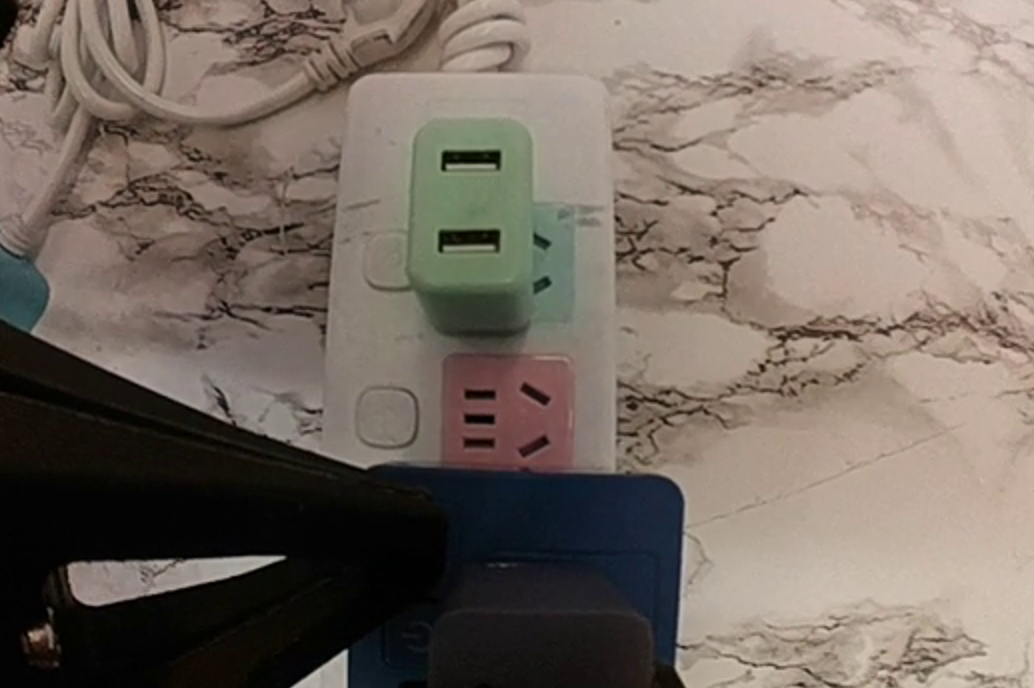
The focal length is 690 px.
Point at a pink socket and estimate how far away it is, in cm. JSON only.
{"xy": [511, 413], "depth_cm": 17.8}
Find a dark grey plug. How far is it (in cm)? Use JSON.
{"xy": [539, 685], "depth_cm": 7.8}
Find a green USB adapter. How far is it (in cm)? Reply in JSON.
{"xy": [473, 225], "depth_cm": 13.8}
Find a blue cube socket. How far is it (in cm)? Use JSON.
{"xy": [569, 517], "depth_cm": 11.7}
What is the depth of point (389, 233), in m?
0.183
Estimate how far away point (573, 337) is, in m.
0.182
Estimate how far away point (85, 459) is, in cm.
6.1
